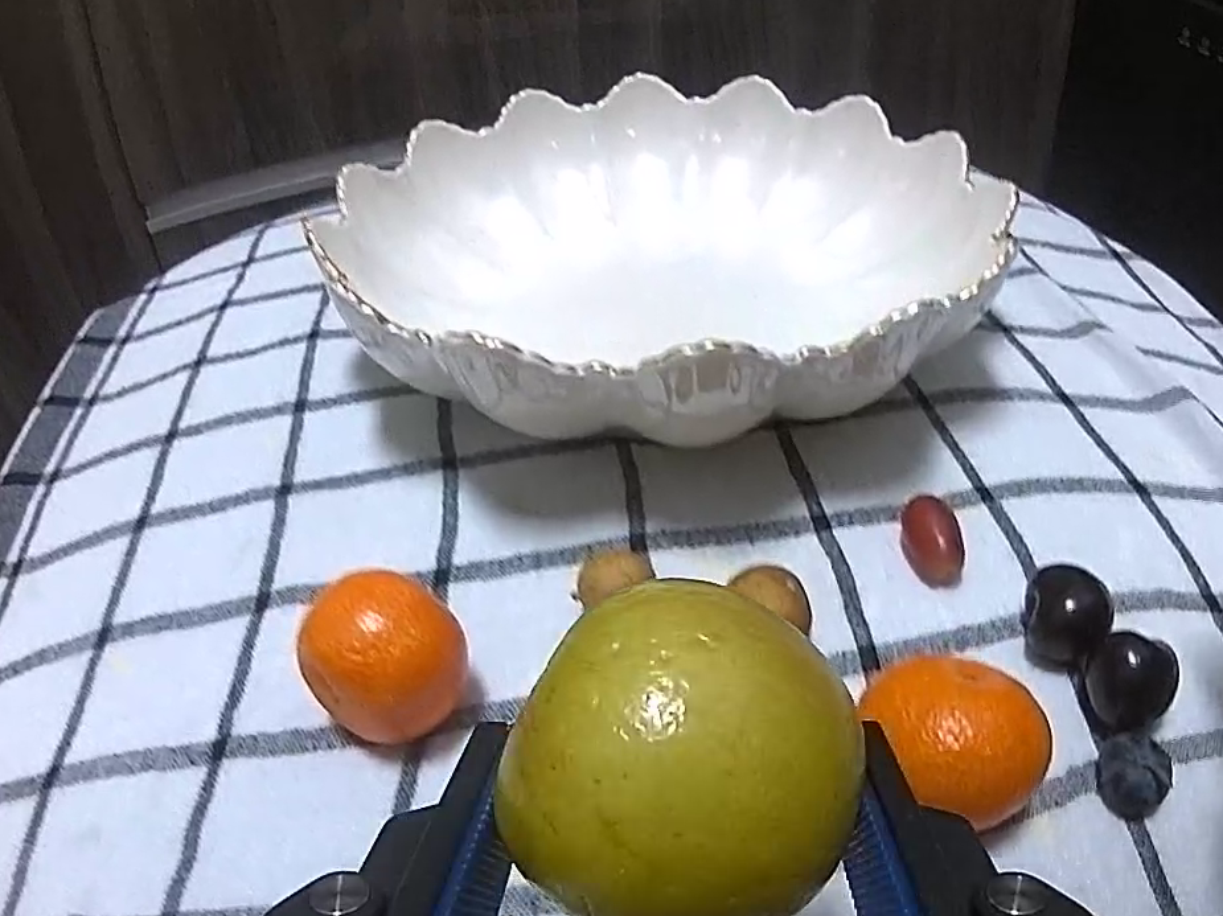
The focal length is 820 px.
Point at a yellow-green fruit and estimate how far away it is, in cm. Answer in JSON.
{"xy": [681, 765], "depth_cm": 8.2}
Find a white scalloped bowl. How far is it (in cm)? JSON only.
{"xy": [659, 265], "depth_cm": 37.1}
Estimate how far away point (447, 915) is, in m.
0.073
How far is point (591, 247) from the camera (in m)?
0.379
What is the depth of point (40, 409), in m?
0.299
